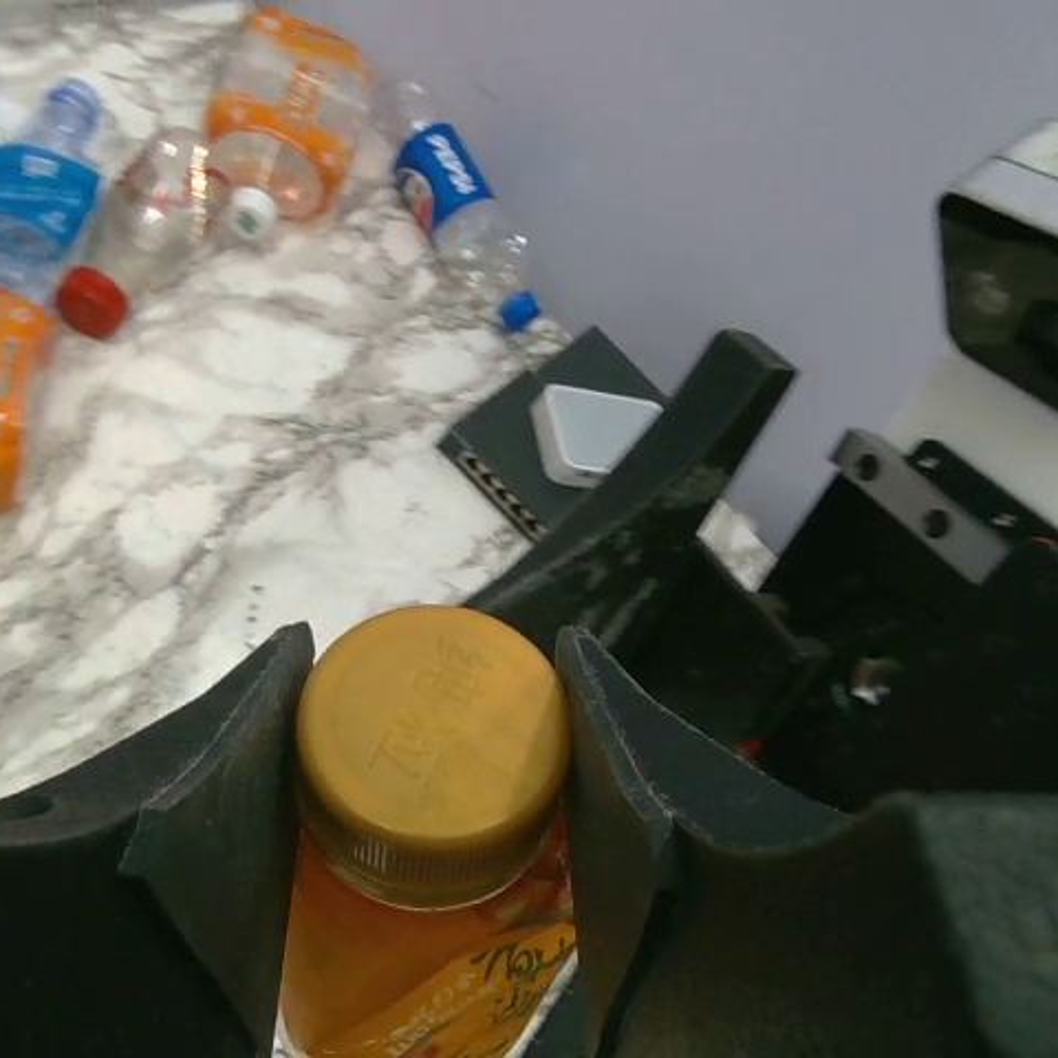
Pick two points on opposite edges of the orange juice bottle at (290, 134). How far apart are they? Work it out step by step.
Real size ≈ 9.8 cm
Opposite edges: (211, 105), (351, 157)
Size in the image = √((351 − 211)² + (157 − 105)²) = 149 px
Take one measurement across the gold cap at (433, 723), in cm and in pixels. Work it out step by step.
Real size ≈ 4.2 cm
Opposite edges: (433, 607), (433, 907)
Size in the image = 907 − 607 = 300 px
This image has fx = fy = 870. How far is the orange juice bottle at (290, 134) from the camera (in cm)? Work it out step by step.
Depth = focal length × real size / size in the image = 870 × 9.8 / 149 = 57.2 cm
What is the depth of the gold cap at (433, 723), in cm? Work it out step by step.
Depth = focal length × real size / size in the image = 870 × 4.2 / 300 = 12.2 cm
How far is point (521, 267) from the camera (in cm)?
69.4
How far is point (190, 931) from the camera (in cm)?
8.1
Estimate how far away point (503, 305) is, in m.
0.676
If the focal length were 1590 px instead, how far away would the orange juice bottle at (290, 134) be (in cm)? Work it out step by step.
Depth = focal length × real size / size in the image = 1590 × 9.8 / 149 = 104.6 cm
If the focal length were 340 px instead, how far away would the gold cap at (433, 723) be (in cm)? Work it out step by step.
Depth = focal length × real size / size in the image = 340 × 4.2 / 300 = 4.8 cm
